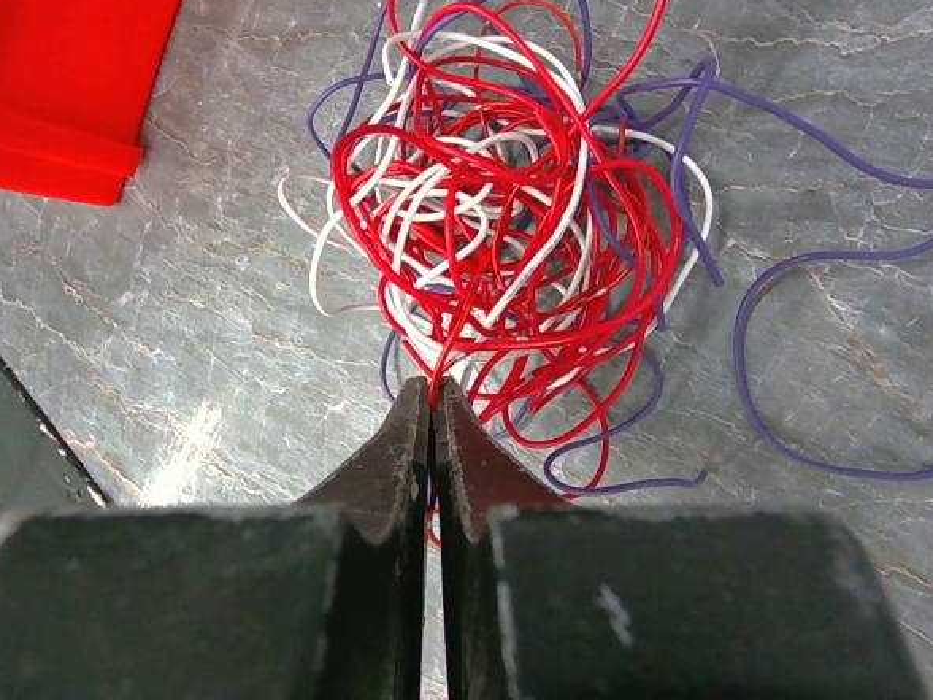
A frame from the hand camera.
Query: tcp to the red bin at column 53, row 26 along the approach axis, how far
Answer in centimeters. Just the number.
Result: 15.5
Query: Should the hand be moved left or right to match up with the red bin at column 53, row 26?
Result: left
